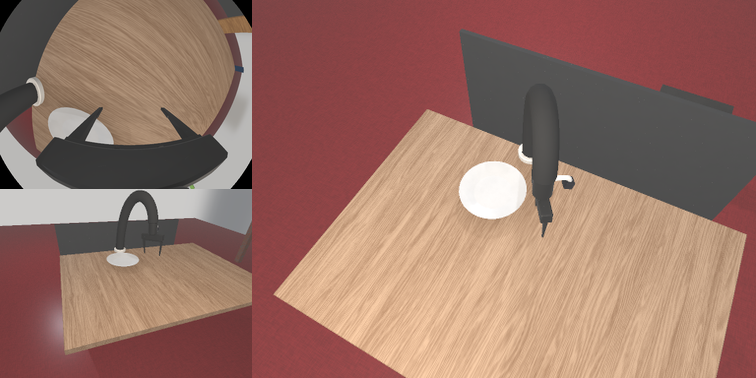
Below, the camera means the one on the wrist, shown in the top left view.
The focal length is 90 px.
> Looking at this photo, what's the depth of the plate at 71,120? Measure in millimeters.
I'd say 212 mm.
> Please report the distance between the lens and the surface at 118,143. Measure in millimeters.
The surface at 118,143 sits about 260 mm away.
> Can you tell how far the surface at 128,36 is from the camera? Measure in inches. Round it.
7 in from the camera.
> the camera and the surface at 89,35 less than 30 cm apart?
Yes.
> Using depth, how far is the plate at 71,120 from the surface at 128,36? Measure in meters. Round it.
Around 0.26 m.
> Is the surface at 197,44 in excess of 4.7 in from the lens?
Yes.
